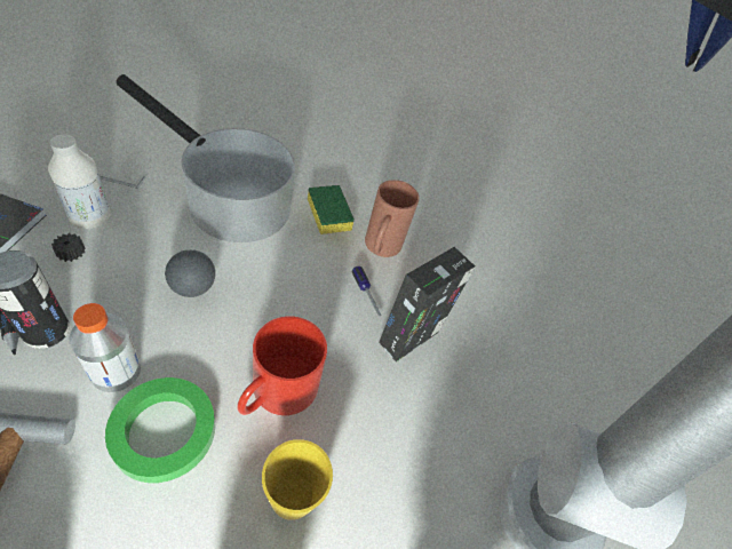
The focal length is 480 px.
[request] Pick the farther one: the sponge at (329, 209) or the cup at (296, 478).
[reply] It would be the sponge.
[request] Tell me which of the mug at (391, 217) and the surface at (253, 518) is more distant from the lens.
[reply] I think the mug at (391, 217).
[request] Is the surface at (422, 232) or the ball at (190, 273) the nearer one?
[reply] The ball at (190, 273) is nearer the lens.
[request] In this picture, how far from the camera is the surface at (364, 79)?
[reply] Roughly 114.3 cm from the viewpoint.
